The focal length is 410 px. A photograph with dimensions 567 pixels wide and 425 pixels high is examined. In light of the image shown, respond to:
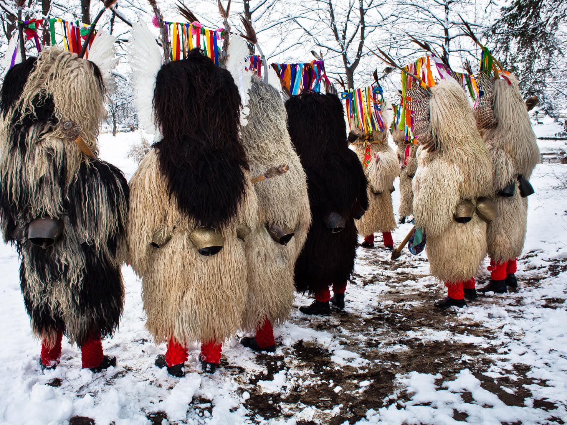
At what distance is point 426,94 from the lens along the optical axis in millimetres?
3701

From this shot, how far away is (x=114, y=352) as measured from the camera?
2884 millimetres

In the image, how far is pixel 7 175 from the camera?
2.26 meters

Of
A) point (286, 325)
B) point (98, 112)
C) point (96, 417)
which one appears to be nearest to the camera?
point (96, 417)

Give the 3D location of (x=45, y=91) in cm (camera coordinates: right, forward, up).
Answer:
(-134, 225, 68)

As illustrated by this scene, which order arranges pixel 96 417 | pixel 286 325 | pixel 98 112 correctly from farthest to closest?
pixel 286 325 → pixel 98 112 → pixel 96 417

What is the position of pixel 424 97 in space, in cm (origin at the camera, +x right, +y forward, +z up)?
(126, 371, 103)

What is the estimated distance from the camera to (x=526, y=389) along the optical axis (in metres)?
2.41

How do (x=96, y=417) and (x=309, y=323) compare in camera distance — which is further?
(x=309, y=323)

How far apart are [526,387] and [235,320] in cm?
175

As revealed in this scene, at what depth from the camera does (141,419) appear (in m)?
2.12

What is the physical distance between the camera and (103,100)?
254 cm

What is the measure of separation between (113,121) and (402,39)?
24.7 meters

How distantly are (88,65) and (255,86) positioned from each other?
1.10m

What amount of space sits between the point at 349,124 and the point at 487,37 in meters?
3.74

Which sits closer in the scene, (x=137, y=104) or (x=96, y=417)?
(x=96, y=417)

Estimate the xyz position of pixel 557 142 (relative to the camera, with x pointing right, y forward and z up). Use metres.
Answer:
(10.24, 15.69, 2.62)

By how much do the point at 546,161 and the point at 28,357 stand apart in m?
14.3

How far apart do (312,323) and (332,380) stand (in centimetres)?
96

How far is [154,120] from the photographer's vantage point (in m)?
2.40

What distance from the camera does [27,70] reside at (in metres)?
2.29

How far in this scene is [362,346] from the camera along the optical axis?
3124 mm

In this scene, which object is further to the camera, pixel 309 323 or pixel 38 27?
pixel 309 323
